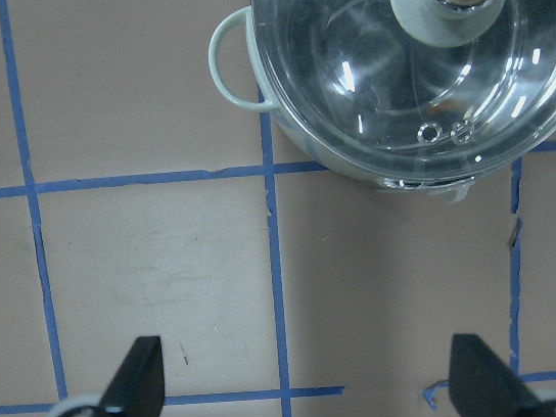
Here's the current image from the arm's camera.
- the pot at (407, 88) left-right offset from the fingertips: 9.8 centimeters to the right.
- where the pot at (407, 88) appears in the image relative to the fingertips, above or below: Above.
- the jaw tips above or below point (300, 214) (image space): Below.
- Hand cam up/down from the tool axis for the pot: Up.
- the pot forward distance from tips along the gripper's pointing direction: 27.6 centimeters.
